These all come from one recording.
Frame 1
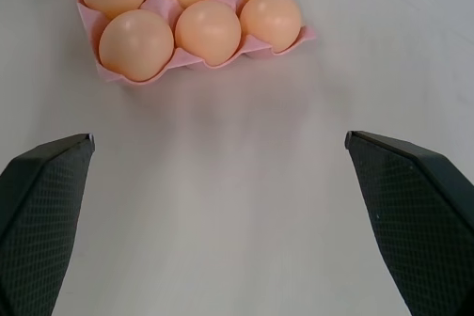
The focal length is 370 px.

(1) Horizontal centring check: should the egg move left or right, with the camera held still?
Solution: Right.
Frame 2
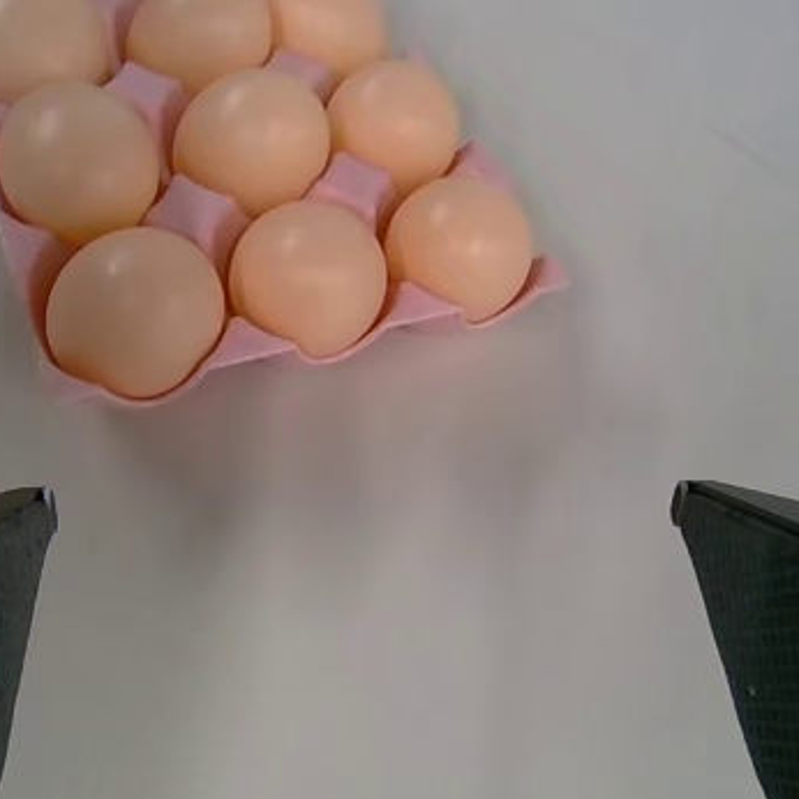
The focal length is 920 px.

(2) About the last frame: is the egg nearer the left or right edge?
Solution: Left.
